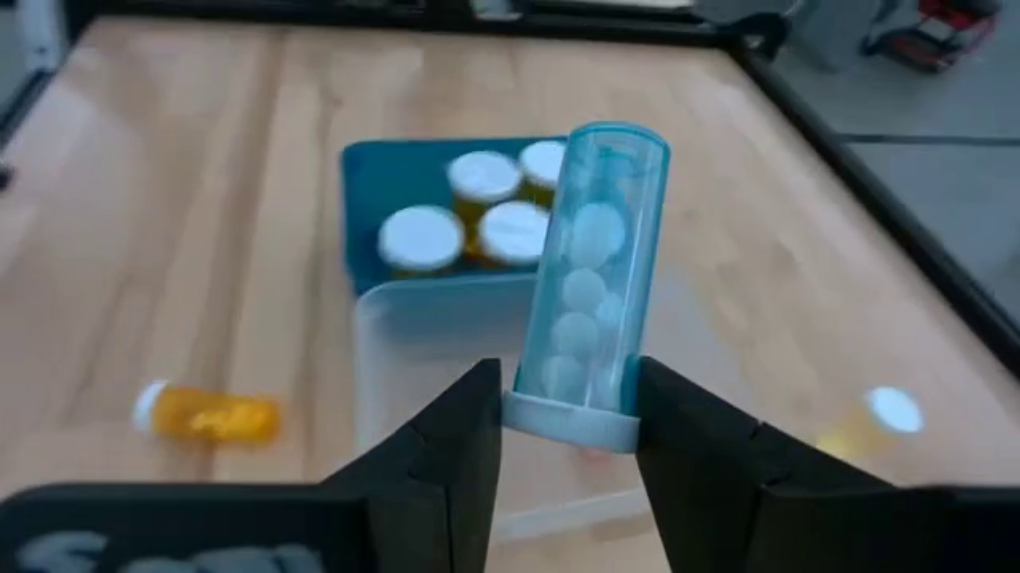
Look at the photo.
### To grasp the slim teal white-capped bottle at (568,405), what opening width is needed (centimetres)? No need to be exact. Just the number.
2

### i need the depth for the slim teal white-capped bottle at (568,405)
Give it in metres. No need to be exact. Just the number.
0.09

